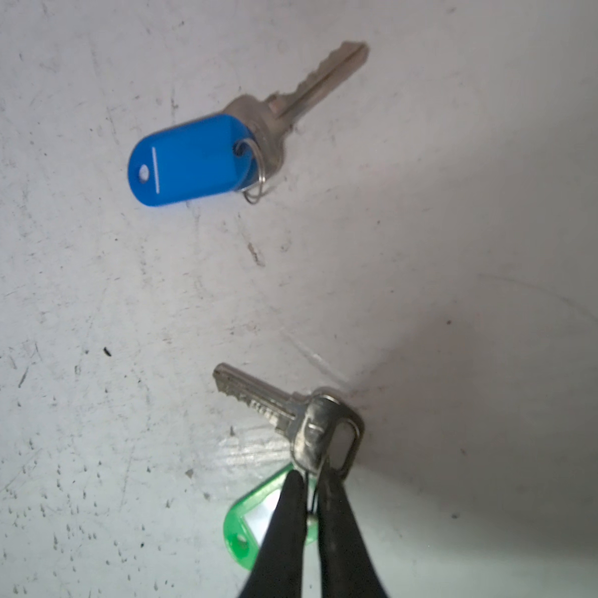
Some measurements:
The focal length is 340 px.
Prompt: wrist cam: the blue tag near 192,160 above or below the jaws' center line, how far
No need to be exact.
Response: 3 inches up.

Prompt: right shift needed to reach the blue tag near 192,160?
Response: No.

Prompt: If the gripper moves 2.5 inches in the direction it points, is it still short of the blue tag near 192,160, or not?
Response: No.

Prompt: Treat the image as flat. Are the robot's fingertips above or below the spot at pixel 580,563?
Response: Above.

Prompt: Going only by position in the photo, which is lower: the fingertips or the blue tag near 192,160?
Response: The fingertips.

